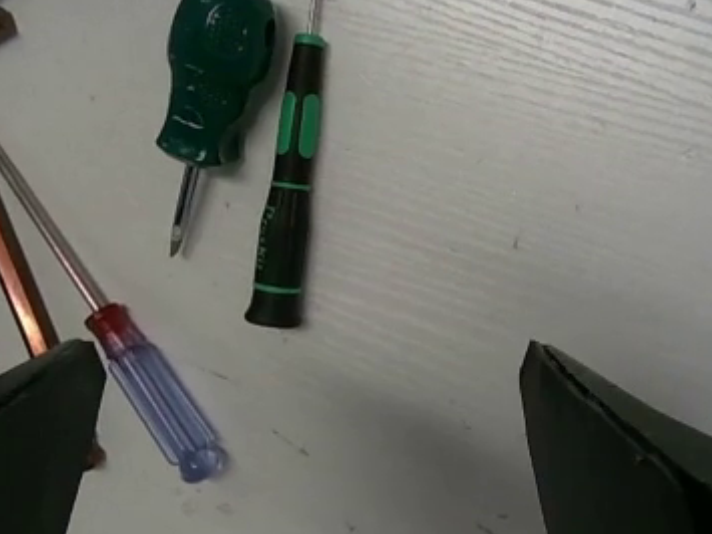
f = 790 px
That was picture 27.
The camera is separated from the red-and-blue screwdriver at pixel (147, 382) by 29 centimeters.
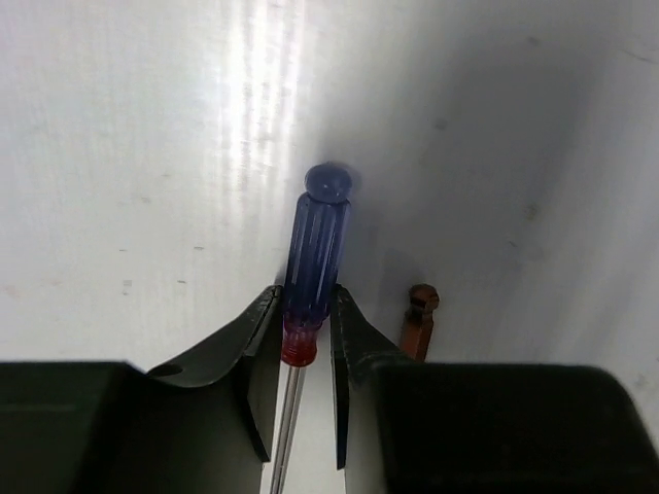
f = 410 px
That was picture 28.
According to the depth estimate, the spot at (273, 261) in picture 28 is 15 centimeters from the camera.
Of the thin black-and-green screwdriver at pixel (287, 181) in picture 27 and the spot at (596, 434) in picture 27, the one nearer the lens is the spot at (596, 434) in picture 27.
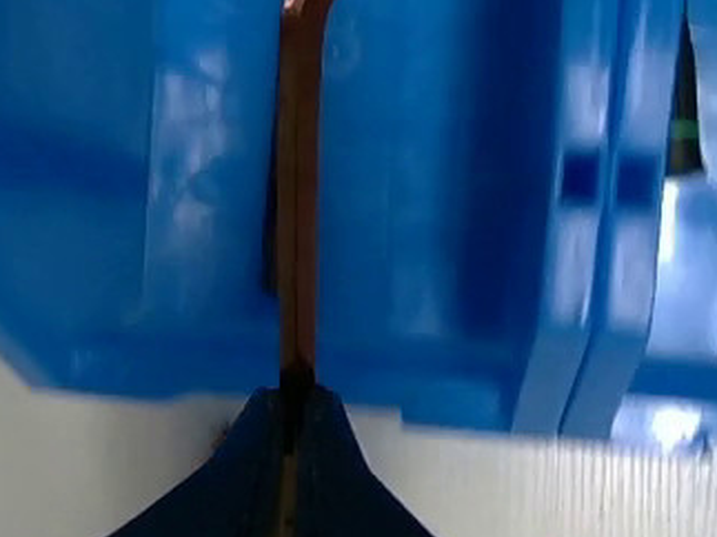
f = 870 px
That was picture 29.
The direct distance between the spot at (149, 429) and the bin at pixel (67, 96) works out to 12 centimeters.
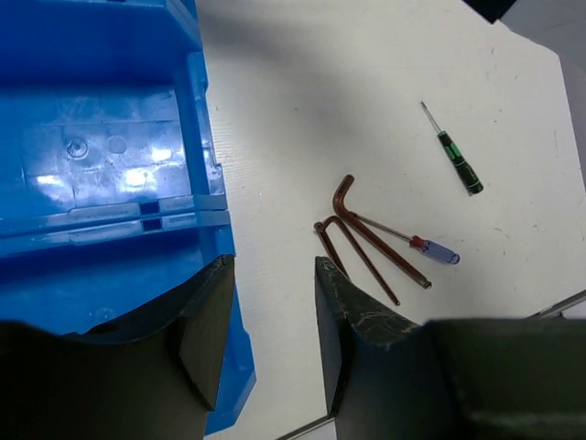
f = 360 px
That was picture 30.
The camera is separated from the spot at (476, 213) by 51 centimeters.
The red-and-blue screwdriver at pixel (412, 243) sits 45 centimeters from the camera.
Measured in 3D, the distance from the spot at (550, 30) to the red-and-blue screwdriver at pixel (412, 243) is 28 centimeters.
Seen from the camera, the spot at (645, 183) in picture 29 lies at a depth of 18 centimeters.
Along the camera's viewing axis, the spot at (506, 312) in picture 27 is 26 centimeters out.
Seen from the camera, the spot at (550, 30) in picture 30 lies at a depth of 20 centimeters.
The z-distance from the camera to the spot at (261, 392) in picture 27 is 29 centimeters.
